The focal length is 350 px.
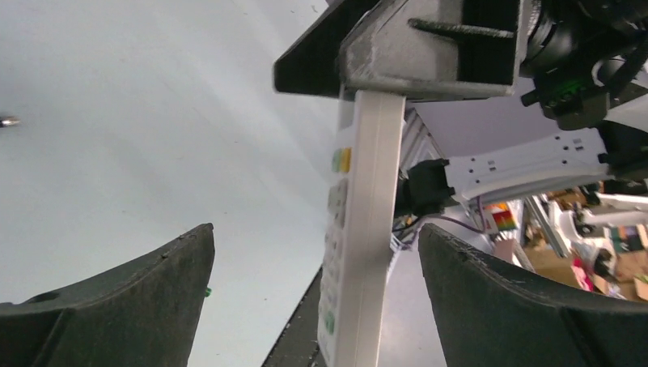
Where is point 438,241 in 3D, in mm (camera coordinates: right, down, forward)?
(40, 20, 122)

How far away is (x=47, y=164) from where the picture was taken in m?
0.32

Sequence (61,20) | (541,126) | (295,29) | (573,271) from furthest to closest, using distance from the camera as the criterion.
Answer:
(573,271) > (541,126) > (295,29) > (61,20)

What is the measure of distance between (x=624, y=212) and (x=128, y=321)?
5.206 ft

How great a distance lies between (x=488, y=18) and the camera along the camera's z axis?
0.476 feet

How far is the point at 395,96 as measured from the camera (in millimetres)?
137

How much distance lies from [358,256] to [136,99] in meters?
0.37

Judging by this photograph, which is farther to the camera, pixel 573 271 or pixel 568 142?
pixel 573 271

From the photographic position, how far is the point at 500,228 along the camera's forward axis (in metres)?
0.88

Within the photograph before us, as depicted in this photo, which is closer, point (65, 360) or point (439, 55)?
point (65, 360)

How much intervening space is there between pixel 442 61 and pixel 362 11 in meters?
0.06

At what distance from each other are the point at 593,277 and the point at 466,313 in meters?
3.74

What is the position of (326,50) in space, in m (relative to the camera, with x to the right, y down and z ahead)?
(0.001, -0.062, 0.161)

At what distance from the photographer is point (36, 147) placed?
31.9 centimetres

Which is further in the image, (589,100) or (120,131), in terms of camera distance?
(120,131)

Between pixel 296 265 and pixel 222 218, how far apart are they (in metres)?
0.13

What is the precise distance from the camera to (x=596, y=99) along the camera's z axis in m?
0.23

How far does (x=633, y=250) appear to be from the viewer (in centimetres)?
352.0

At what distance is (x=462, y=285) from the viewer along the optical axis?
0.10 metres

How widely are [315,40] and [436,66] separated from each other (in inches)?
2.20

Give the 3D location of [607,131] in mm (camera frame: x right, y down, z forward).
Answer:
(346, -63, 425)

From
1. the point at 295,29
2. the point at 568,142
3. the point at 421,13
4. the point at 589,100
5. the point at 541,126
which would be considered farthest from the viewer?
the point at 541,126

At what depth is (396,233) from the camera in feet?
2.20
